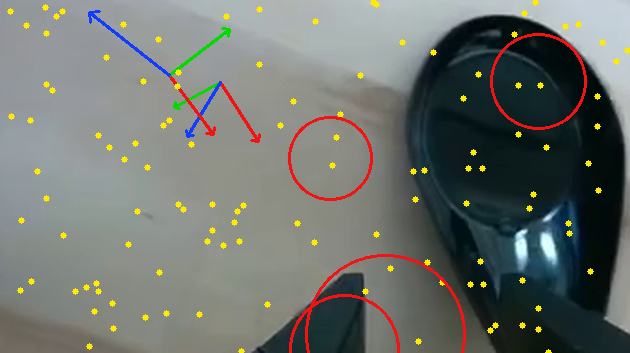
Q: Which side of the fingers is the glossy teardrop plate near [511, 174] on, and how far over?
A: 1.8 cm right
